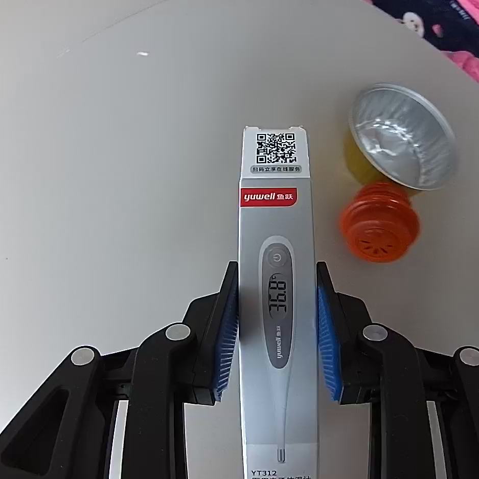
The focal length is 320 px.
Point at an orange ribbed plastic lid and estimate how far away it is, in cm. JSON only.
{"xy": [381, 222], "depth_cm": 15.5}
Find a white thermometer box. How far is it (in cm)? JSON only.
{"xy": [276, 238], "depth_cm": 10.7}
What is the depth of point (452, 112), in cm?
26.1
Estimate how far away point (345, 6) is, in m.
0.307
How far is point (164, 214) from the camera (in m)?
0.173
